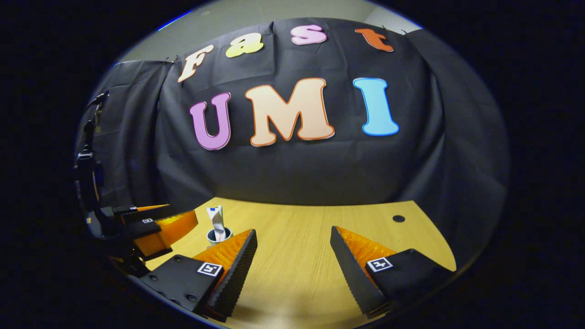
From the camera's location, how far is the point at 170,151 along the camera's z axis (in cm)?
81.6

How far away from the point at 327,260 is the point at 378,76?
971 mm

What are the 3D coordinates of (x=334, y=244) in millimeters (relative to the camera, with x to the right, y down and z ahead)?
(46, 96, 138)

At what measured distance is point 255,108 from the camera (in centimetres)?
67.1

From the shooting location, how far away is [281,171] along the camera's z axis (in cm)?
75.7

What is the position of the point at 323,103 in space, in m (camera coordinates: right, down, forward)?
(0.139, -0.341, 0.610)

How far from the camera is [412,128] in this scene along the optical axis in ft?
1.785

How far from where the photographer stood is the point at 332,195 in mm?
760

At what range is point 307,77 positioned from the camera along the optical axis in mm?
585

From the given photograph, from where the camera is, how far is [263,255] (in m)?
0.489

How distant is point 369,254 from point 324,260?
467 mm

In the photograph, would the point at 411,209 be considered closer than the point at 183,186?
Yes

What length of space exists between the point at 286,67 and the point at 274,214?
899 mm

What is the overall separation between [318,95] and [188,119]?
844 millimetres

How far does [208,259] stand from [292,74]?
79.4 centimetres

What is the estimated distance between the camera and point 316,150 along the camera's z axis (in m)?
0.688

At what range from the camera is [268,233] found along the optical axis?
24.61 inches

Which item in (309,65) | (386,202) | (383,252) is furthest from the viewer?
(386,202)

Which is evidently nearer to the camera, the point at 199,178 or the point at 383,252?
the point at 383,252

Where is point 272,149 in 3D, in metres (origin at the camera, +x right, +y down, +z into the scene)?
(-0.106, -0.108, 0.724)

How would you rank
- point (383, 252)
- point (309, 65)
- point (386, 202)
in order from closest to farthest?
1. point (383, 252)
2. point (309, 65)
3. point (386, 202)

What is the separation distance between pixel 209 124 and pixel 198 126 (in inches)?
3.27
